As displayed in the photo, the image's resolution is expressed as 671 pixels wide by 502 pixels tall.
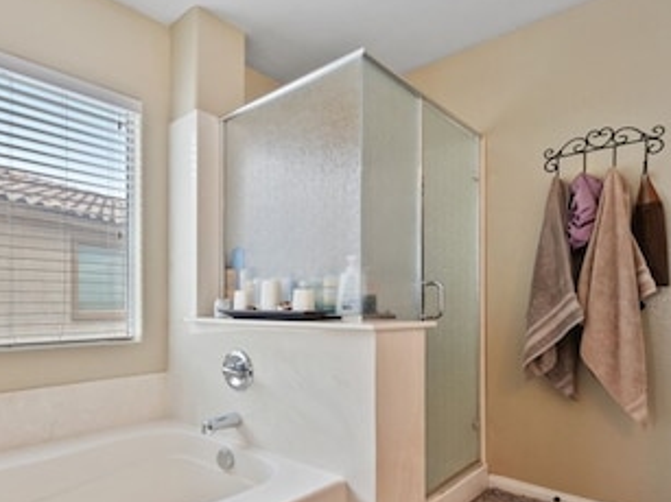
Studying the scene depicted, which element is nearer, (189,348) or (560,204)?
(189,348)

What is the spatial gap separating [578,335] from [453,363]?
57cm

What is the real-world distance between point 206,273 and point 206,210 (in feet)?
0.98

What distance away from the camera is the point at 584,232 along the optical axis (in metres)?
2.55

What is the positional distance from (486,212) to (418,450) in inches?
60.3

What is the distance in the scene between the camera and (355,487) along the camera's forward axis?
1.54 metres

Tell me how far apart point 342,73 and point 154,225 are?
1041 millimetres

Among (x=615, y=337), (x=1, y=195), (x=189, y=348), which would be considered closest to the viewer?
(x=1, y=195)

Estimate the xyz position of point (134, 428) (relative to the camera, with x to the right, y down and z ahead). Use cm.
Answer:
(-90, 80, 185)

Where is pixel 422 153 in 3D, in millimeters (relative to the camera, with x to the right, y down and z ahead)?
(331, -405, 2339)

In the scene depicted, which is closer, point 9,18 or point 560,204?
point 9,18

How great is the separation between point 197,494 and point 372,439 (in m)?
0.79

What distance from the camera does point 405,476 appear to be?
1.69 meters

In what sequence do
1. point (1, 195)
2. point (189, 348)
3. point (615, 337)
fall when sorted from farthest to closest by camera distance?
point (615, 337), point (189, 348), point (1, 195)

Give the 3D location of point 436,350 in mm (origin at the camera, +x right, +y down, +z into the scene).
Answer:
(418, 484, 2320)

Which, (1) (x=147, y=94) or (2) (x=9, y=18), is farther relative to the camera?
(1) (x=147, y=94)

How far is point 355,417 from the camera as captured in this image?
155 cm

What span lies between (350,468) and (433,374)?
2.73ft

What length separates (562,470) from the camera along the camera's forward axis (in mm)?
2546

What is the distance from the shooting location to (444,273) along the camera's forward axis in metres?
2.46

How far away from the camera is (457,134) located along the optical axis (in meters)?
2.72

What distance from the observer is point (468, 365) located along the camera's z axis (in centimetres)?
267

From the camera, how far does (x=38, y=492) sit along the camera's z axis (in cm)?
138
